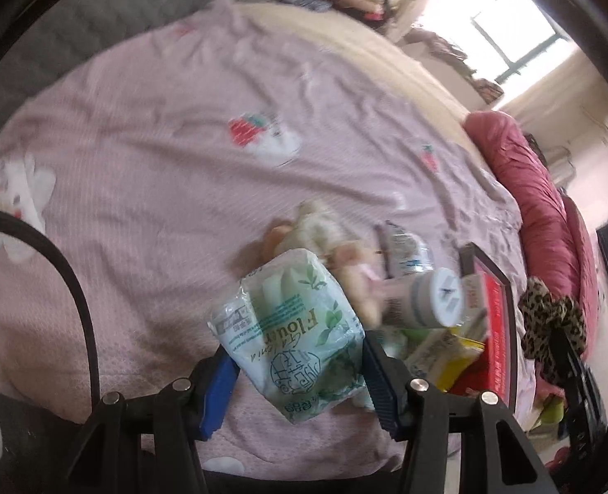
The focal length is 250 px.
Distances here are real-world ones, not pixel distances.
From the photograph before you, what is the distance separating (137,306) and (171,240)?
0.058 m

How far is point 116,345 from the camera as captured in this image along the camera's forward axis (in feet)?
0.420

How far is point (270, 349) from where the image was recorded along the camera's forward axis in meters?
0.091

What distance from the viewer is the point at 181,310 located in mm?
162

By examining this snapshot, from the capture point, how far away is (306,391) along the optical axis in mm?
92

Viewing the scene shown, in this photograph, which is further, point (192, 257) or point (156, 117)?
point (156, 117)

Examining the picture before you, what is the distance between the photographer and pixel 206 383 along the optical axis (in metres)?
0.072

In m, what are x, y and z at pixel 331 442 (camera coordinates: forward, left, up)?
(0.173, -0.025, -0.171)

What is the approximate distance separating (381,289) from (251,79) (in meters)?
0.339

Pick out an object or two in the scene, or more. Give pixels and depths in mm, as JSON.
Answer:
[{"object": "pink patterned bed cover", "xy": [148, 177], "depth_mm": 186}]

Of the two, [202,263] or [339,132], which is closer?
[202,263]

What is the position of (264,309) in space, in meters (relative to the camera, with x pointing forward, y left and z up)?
(0.092, 0.015, -0.023)

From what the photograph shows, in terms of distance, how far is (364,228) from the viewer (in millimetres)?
289

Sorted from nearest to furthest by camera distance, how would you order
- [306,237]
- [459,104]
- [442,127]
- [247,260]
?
[306,237]
[247,260]
[442,127]
[459,104]

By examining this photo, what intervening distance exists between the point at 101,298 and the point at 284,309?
14.4 cm

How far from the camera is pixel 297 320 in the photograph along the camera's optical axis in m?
0.092

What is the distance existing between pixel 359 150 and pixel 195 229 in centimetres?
27.5

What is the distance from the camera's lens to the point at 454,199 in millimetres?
433
